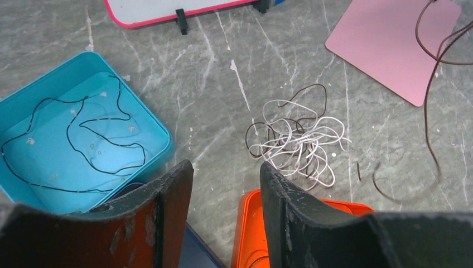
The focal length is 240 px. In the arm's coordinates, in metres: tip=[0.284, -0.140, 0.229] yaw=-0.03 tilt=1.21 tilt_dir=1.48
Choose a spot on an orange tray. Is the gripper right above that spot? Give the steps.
Orange tray: pixel (250, 245)
Where the gripper would land: (207, 193)
Gap right in the image: about 0.064 m
Gap up in the image: about -0.072 m
Image right, in the arm's axes = (cos(yaw), sin(yaw)) = (cos(-0.03), sin(-0.03)) = (1.000, -0.030)
Image up, in the arm's axes = (-sin(yaw), cos(yaw)) = (0.030, 1.000)
Move = gap right * image right + gap up * image up = 0.064 * (1.000, -0.030) + (-0.072) * (0.030, 1.000) = (0.062, -0.074) m
Goal = tip + move = (0.284, -0.140) + (0.062, -0.074) = (0.346, -0.214) m
Distance to move = sqrt(0.062^2 + (-0.074)^2) = 0.097 m
Lined up (within 0.02 m)? 0.097 >= 0.02, so no
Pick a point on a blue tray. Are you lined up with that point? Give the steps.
Blue tray: pixel (42, 157)
Where the gripper would land: (207, 193)
Gap right in the image: about -0.234 m
Gap up in the image: about 0.043 m
Image right, in the arm's axes = (cos(yaw), sin(yaw)) = (cos(-0.03), sin(-0.03)) = (1.000, -0.030)
Image up, in the arm's axes = (-sin(yaw), cos(yaw)) = (0.030, 1.000)
Move = gap right * image right + gap up * image up = -0.234 * (1.000, -0.030) + 0.043 * (0.030, 1.000) = (-0.233, 0.050) m
Goal = tip + move = (0.284, -0.140) + (-0.233, 0.050) = (0.051, -0.090) m
Distance to move = sqrt((-0.233)^2 + 0.050^2) = 0.238 m
Lined up (within 0.02 m)? 0.238 >= 0.02, so no
